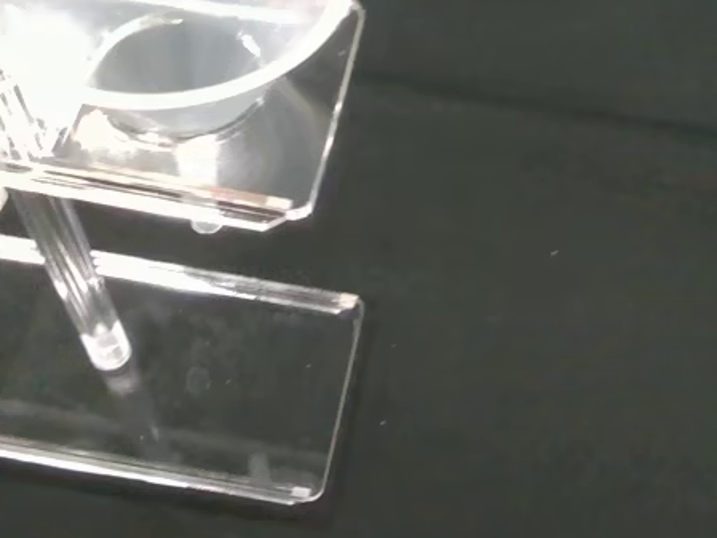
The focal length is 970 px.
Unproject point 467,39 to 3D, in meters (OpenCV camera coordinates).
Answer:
(0.059, -0.125, 0.531)

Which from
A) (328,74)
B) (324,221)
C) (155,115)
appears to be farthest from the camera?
(324,221)

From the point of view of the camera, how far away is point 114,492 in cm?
39.0

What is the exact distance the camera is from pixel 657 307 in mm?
440

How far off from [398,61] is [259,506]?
25.2cm

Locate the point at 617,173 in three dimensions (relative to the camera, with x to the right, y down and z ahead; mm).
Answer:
(129, -48, 482)

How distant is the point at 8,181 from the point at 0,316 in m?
0.20

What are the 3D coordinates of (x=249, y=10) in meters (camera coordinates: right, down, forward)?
(-0.027, -0.066, 0.254)

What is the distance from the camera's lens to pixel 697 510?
389 millimetres

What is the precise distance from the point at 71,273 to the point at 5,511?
10.2 centimetres

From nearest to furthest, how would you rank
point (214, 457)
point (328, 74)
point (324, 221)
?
1. point (328, 74)
2. point (214, 457)
3. point (324, 221)

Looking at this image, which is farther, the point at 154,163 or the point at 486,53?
the point at 486,53

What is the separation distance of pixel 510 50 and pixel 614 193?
0.11 meters

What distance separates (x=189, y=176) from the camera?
9.58 inches

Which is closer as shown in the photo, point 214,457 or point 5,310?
point 214,457

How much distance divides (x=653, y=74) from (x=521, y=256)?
5.66 inches

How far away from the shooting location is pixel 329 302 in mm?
437

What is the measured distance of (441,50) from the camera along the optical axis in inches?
20.70

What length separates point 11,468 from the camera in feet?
1.30

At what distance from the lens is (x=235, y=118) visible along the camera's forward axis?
0.25 metres

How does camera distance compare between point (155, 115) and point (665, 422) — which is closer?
point (155, 115)

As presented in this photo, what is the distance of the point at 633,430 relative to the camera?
1.336 feet

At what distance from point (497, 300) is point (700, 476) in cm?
11.5
